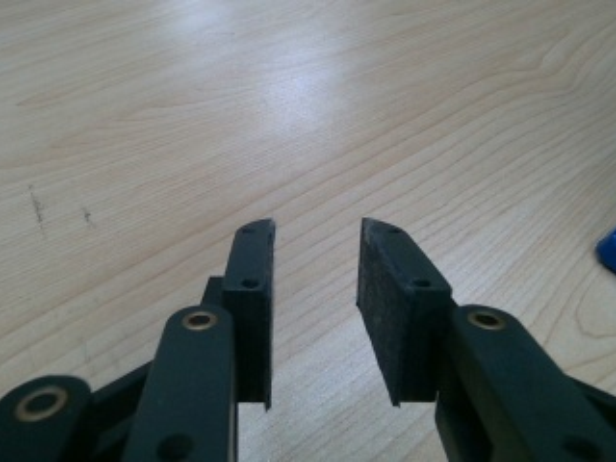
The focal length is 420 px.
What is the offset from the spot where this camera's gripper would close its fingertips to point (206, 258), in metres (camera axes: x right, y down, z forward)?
(-0.045, 0.005, 0.070)

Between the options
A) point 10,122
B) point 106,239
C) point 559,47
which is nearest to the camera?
point 106,239

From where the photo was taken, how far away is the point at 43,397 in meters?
0.058

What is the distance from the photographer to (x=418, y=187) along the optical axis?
0.215 meters

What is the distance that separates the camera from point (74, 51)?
11.36 inches

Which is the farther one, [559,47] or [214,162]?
[559,47]

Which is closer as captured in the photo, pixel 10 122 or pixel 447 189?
pixel 447 189

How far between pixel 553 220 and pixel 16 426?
0.715 ft

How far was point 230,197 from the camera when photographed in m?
0.207

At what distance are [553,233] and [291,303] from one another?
0.410ft

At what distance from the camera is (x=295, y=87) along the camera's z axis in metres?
0.266

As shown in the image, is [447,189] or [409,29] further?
[409,29]

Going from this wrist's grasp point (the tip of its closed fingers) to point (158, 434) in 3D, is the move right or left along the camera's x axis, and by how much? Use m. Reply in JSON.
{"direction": "left", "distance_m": 0.019}

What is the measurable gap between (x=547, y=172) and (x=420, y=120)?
71 millimetres

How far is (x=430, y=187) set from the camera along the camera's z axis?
0.215 metres

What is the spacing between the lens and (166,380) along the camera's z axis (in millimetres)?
60

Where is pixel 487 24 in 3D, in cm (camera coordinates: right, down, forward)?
(13.2, -15.3, 31.9)

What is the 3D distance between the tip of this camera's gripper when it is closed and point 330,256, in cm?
7.4

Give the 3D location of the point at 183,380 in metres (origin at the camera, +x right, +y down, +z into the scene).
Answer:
(-0.018, 0.022, 0.060)

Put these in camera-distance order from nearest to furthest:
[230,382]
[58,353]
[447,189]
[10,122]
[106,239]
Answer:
1. [230,382]
2. [58,353]
3. [106,239]
4. [447,189]
5. [10,122]

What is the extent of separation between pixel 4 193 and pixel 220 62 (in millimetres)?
157

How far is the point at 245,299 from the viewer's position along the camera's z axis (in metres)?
0.078

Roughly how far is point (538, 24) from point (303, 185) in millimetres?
239

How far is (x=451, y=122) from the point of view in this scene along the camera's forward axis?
0.248 meters

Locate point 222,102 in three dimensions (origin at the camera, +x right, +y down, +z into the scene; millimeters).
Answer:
(-53, -79, 254)

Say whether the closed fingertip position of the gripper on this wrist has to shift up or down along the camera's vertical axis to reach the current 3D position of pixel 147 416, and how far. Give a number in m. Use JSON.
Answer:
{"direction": "down", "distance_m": 0.017}

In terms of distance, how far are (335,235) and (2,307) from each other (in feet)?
0.482
